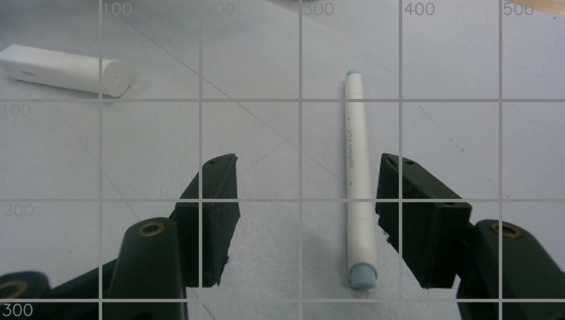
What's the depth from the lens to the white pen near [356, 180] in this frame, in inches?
Looks like 6.0 inches.
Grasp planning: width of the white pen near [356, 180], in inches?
Roughly 0.5 inches.
